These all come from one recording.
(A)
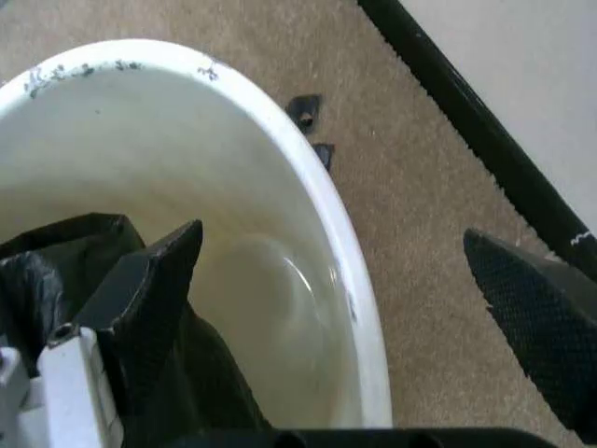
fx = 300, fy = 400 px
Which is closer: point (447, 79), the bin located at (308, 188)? Of point (447, 79) and the bin located at (308, 188), the one in front from the camera's view is the bin located at (308, 188).
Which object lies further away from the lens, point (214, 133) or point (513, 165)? Of point (214, 133) and point (513, 165), the one farther from the camera is point (513, 165).
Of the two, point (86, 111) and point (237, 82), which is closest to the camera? When point (86, 111) and point (237, 82) are compared by distance to the camera, the closer is point (237, 82).
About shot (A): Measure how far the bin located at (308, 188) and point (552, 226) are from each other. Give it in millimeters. Going straight from the bin located at (308, 188) to point (552, 226) covers 355 mm.
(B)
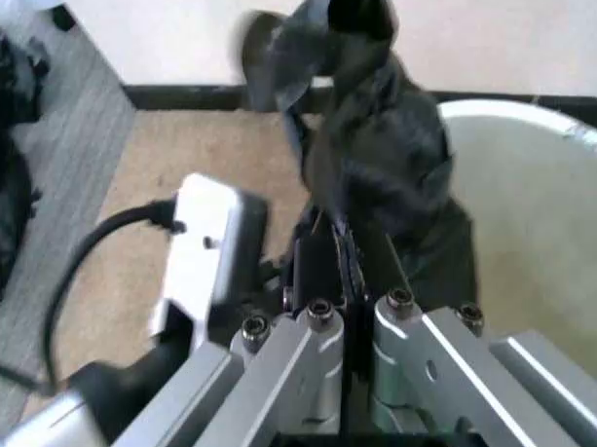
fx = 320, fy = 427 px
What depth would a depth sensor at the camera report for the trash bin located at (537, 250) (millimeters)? From the viewpoint of this photo, the trash bin located at (537, 250) is 263 mm away.
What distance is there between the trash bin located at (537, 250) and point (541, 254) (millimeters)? Going straight from the trash bin located at (537, 250) to point (541, 254) covers 4 mm.
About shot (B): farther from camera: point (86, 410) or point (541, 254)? Out of point (86, 410) and point (541, 254), the one further from the camera is point (541, 254).
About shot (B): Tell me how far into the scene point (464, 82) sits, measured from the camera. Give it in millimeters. The range from the camera to point (464, 82) is 490 mm.
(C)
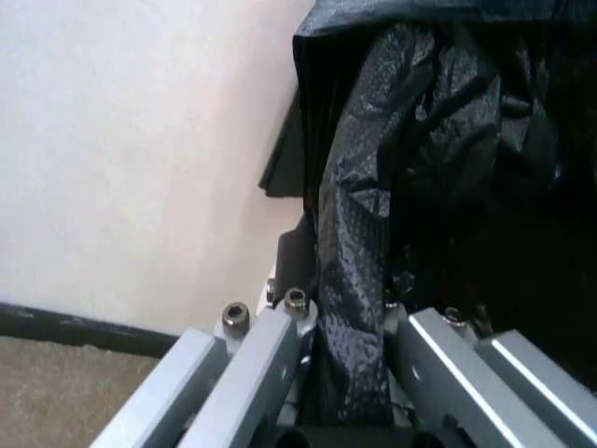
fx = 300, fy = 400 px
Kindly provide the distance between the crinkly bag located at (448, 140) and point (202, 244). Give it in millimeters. Point (202, 244) lies at a distance from the crinkly bag located at (448, 140) of about 363 mm.
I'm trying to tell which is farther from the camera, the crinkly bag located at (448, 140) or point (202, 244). Of the crinkly bag located at (448, 140) and point (202, 244), the one sitting further away is point (202, 244).
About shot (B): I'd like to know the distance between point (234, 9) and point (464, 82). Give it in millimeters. The vector from point (234, 9) to point (464, 82) has a length of 371 mm.
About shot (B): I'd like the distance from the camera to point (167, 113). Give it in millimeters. Along the camera's viewing axis, point (167, 113) is 712 mm out.
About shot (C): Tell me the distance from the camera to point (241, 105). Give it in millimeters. The estimated depth of point (241, 105) from the camera is 326 mm.
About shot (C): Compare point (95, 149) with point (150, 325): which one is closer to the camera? Between point (95, 149) and point (150, 325), the one closer to the camera is point (95, 149).
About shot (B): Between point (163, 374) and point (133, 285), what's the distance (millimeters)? The distance from point (163, 374) to point (133, 285) is 503 mm.
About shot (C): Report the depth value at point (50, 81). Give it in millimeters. The estimated depth of point (50, 81) from the camera is 288 mm.
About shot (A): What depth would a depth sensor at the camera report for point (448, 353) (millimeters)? Along the camera's viewing axis, point (448, 353) is 354 mm out.
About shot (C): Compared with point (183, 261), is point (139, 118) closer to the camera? yep
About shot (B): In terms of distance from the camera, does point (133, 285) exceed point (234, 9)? yep
